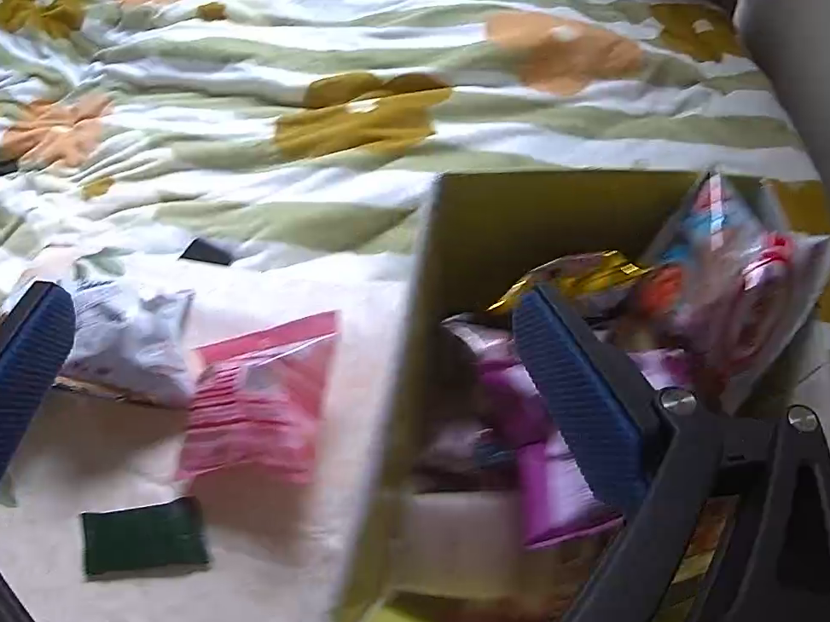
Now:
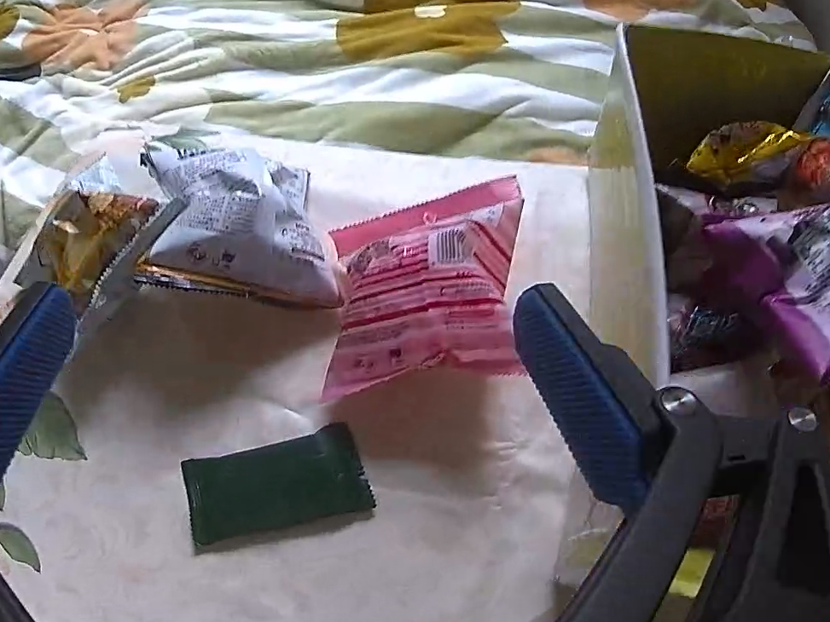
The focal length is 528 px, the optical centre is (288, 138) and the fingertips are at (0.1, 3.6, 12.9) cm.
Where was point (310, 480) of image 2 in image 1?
[165, 537]
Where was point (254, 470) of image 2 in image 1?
[128, 525]
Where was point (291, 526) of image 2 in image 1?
[151, 569]
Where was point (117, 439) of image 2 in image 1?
[39, 494]
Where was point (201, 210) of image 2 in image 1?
[84, 335]
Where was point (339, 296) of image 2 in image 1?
[190, 402]
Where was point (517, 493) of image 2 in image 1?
[323, 569]
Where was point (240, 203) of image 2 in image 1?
[110, 331]
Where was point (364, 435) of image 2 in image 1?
[209, 508]
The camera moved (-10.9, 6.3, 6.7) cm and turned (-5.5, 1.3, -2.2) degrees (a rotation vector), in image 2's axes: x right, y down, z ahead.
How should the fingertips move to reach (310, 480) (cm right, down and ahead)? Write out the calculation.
In image 1: (165, 537)
Lens distortion: too large to triangulate
Estimated depth ~ 22.3 cm
Right of the camera ~ 1.1 cm
Down from the camera ~ 17.1 cm
Offset = (right, down, depth) - fingertips = (1.1, 17.1, 22.3) - (0.1, 3.6, 12.9) = (1.0, 13.5, 9.4) cm
Between the fingers? no
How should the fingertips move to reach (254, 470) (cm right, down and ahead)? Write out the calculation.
In image 1: (128, 525)
Lens distortion: too large to triangulate
Estimated depth ~ 23.0 cm
Right of the camera ~ -1.7 cm
Down from the camera ~ 16.9 cm
Offset = (right, down, depth) - fingertips = (-1.7, 16.9, 23.0) - (0.1, 3.6, 12.9) = (-1.8, 13.3, 10.1) cm
Between the fingers? no
